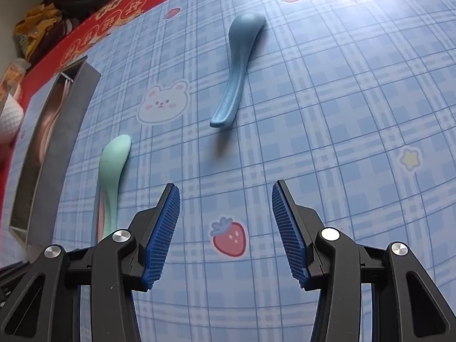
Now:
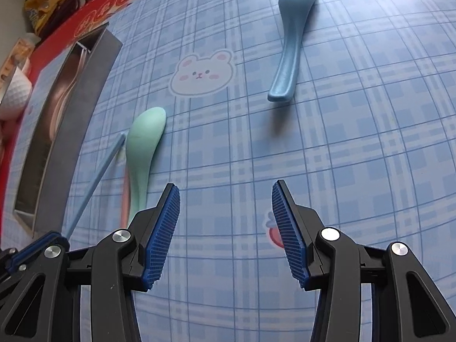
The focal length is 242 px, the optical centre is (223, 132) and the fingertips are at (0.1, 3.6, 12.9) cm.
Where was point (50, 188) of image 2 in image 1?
[40, 207]
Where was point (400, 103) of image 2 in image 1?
[336, 120]
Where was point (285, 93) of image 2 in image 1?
[224, 119]
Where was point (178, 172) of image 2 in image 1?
[142, 190]
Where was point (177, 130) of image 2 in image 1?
[142, 154]
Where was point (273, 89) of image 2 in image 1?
[215, 116]
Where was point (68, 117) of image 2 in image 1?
[54, 143]
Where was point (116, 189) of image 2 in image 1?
[93, 206]
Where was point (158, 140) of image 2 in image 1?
[123, 164]
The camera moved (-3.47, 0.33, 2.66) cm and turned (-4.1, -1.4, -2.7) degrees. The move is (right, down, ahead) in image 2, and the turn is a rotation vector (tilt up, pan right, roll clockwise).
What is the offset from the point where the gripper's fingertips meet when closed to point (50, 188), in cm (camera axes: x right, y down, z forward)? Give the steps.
Same point in image 1: (40, 207)
Lens distortion: too large to triangulate
Depth by eye ≈ 20.9 cm
Right of the camera ≈ -19.0 cm
Down from the camera ≈ 6.2 cm
From the fingertips = (right, down, depth) − fingertips = (-19.0, 6.2, 20.9) − (0.1, 3.6, 12.9) = (-19.1, 2.6, 8.0) cm
Between the fingers? no
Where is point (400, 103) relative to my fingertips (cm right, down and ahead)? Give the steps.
Same point in image 1: (336, 120)
Lens distortion: too large to triangulate
Depth by eye ≈ 12.9 cm
Right of the camera ≈ 11.9 cm
Down from the camera ≈ -1.9 cm
From the fingertips = (right, down, depth) − fingertips = (11.9, -1.9, 12.9) − (0.1, 3.6, 12.9) = (11.8, -5.5, 0.0) cm
Between the fingers? no
